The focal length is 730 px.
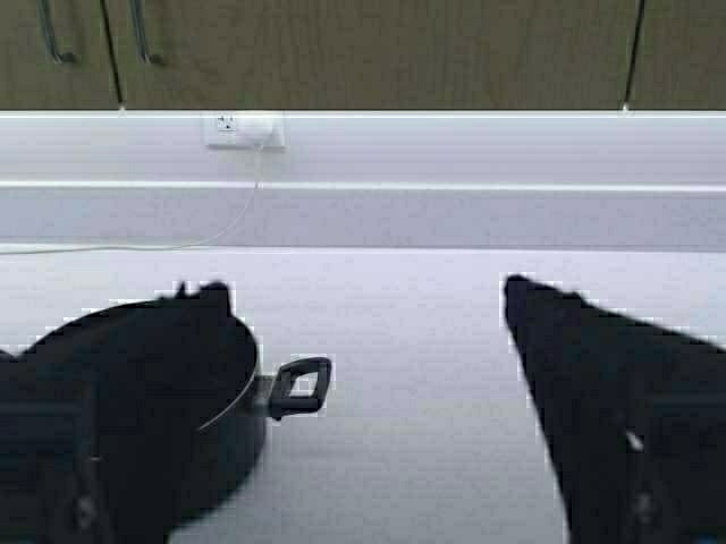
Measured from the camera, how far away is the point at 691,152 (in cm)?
88.6

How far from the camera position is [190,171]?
93.7 cm

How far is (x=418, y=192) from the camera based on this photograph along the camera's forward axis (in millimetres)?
920

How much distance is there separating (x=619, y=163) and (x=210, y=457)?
1.972 ft

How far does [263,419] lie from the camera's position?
0.630 metres

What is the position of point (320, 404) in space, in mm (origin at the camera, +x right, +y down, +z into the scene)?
(-58, 120, 581)

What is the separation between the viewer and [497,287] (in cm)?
88.0

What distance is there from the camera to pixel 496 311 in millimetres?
835

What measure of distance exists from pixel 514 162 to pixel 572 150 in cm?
7.1

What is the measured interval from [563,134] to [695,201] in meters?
0.189

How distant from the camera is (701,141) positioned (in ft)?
2.880

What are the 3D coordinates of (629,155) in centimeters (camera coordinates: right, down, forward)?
(28.7, -12.0, 89.2)

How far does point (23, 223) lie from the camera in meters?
0.977

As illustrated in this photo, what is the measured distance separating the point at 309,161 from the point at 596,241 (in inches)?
14.95

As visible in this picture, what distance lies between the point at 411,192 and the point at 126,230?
384 millimetres

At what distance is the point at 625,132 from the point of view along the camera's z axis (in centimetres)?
87.8

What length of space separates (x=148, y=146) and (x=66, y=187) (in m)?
0.125

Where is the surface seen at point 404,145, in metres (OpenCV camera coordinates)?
(0.013, -0.134, 0.904)
